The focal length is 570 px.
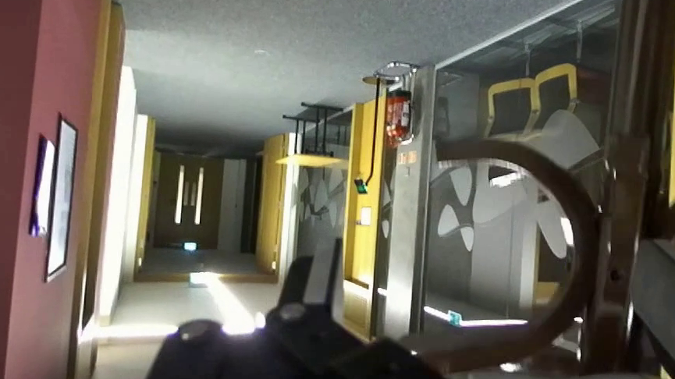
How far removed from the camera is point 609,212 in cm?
34.6

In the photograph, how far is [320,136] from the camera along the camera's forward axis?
7.48 metres

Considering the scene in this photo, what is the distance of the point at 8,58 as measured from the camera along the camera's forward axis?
1.78 meters

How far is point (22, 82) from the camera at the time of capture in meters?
1.79

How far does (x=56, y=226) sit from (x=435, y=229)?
376.1cm

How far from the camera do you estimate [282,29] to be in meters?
4.46

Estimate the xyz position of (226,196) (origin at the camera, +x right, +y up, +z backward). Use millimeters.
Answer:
(-1588, -98, -8378)

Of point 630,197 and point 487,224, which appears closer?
point 630,197

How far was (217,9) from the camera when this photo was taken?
13.686 feet

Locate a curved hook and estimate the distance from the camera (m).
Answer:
[572,202], 0.387 m

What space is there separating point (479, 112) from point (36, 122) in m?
3.77

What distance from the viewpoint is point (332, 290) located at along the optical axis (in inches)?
4.98

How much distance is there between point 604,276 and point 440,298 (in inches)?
207.24

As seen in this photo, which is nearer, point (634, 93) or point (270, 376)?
point (270, 376)

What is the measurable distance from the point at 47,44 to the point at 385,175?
4639 millimetres

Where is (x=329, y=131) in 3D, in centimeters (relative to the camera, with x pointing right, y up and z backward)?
(-9.1, 76.1, -743.5)

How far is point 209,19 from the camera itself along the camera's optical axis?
4348 mm
